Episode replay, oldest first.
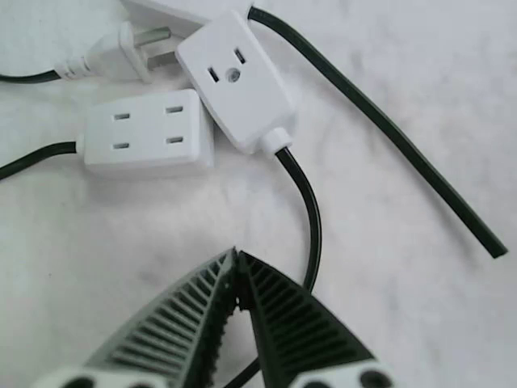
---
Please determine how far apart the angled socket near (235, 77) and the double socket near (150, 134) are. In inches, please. 1.5 inches
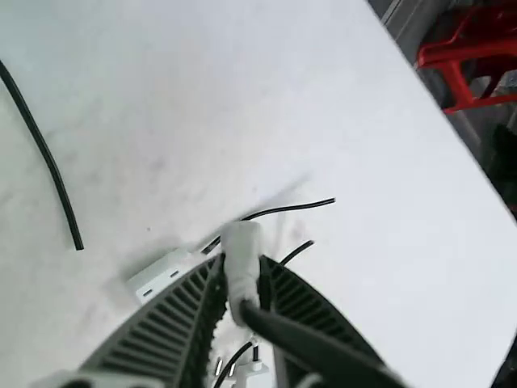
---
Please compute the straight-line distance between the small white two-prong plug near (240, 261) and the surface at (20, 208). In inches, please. 7.6 inches
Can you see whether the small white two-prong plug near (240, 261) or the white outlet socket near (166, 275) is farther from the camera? The white outlet socket
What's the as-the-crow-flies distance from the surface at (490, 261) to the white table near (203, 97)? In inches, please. 18.7 inches
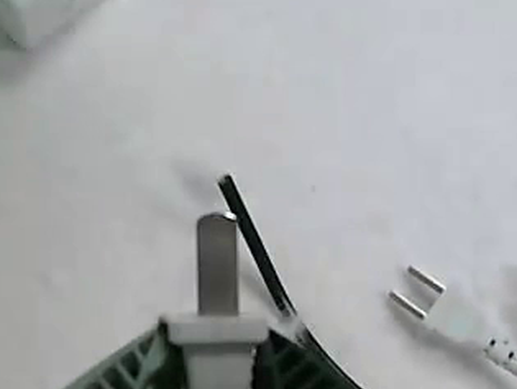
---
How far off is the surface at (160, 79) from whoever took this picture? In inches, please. 11.9 inches
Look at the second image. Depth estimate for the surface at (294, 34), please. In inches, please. 13.1 inches
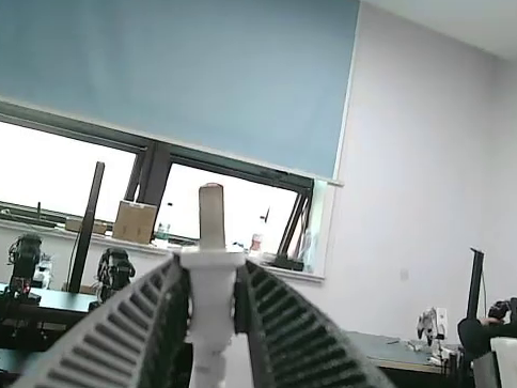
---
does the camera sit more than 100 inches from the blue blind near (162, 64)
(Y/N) N
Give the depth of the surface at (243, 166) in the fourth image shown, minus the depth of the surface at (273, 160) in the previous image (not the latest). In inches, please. 87.2 inches
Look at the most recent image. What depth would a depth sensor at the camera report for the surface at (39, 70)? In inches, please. 75.8 inches
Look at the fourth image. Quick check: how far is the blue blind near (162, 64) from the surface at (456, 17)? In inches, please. 65.8 inches
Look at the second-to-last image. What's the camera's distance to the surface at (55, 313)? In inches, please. 10.5 inches
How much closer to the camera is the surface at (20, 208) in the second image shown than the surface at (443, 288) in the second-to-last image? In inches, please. 1.8 inches
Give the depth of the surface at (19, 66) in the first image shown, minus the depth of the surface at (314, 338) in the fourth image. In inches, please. 3.5 inches
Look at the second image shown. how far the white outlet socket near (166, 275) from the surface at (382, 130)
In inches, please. 10.6 inches
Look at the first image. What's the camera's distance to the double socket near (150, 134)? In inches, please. 5.4 inches
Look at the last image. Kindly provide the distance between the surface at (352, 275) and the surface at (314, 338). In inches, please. 105.0 inches
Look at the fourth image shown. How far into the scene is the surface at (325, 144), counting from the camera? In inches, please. 99.5 inches
